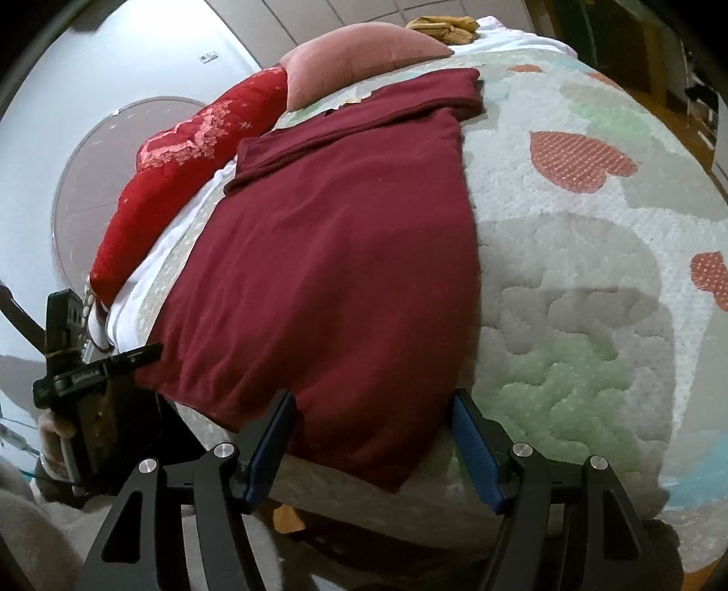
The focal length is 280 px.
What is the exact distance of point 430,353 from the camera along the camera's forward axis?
12.5 centimetres

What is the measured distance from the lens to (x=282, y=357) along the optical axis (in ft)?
0.533

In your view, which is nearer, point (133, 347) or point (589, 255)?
point (589, 255)

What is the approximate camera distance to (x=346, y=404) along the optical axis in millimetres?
129

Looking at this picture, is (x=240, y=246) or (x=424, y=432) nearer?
(x=424, y=432)

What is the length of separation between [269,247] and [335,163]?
0.365ft

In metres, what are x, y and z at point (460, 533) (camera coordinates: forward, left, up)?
(0.096, -0.043, -0.097)

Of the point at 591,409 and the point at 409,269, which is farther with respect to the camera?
the point at 409,269

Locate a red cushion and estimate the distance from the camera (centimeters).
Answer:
(182, 155), 47.9 centimeters

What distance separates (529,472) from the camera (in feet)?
0.199

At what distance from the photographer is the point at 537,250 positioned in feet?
0.406

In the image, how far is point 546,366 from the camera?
101mm

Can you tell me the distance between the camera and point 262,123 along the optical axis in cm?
58.5

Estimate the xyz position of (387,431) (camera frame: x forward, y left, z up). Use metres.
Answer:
(0.119, -0.010, -0.049)

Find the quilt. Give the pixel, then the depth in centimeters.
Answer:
[569, 273], 11.0 centimeters

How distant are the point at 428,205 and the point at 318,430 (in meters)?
0.145

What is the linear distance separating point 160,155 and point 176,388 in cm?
65.2

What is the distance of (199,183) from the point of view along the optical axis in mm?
534

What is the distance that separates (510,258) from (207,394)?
0.219 metres

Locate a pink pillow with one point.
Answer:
[364,55]
